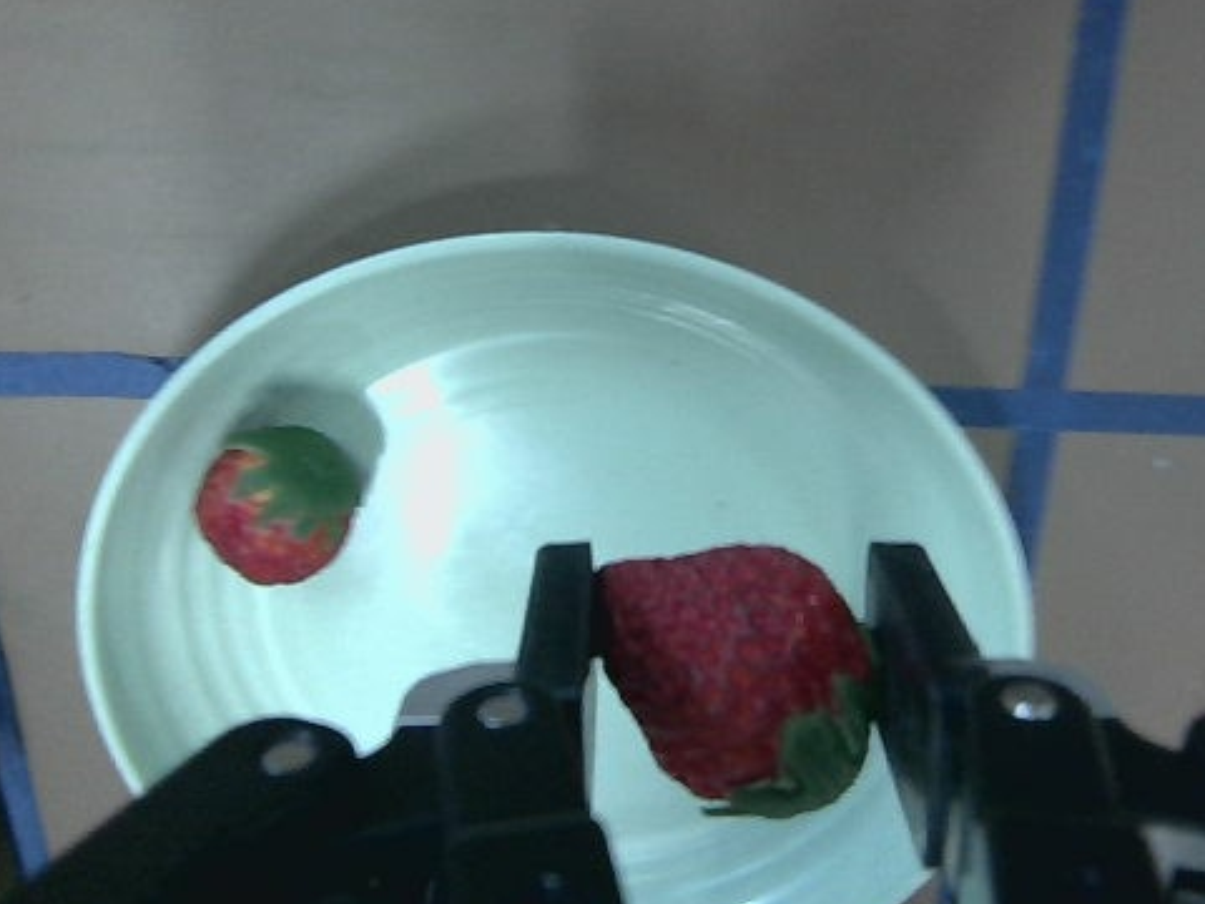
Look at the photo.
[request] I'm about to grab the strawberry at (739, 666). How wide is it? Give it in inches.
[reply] roughly 1.2 in
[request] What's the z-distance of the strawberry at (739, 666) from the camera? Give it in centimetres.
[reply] roughly 13.8 cm
